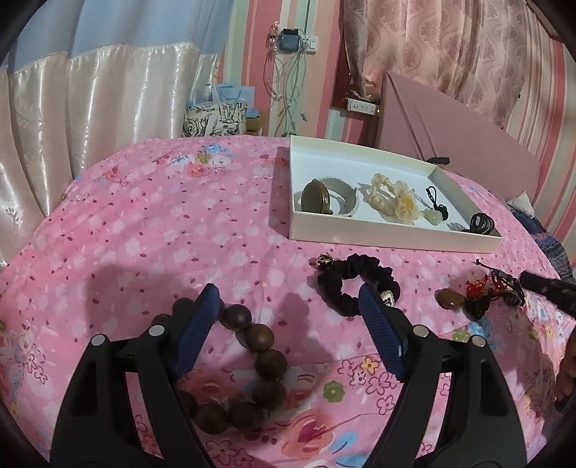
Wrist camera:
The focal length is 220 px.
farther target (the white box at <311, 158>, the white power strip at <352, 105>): white power strip
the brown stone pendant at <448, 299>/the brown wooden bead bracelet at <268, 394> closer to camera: brown wooden bead bracelet
